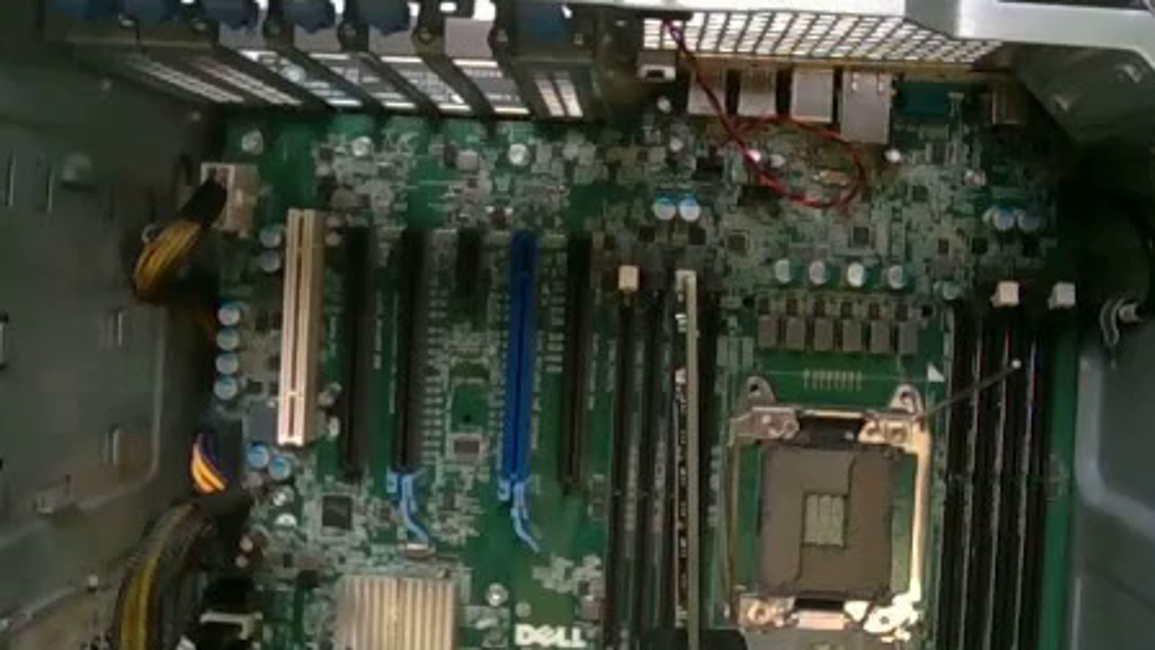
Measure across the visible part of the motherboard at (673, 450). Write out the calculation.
Actual size: about 30.9 cm
Opposite edges: (243, 471), (1072, 431)
Size in the image = sqrt((1072 - 243)^2 + (471 - 431)^2) = 830 px
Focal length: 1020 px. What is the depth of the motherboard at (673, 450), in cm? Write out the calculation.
Distance = focal length * actual size / size in the image = 1020 * 30.9 / 830 = 38.0 cm
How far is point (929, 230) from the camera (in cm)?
37.8
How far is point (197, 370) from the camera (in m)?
0.38
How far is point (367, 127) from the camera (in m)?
0.38
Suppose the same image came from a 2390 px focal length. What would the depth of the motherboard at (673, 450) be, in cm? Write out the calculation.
Distance = focal length * actual size / size in the image = 2390 * 30.9 / 830 = 89.0 cm
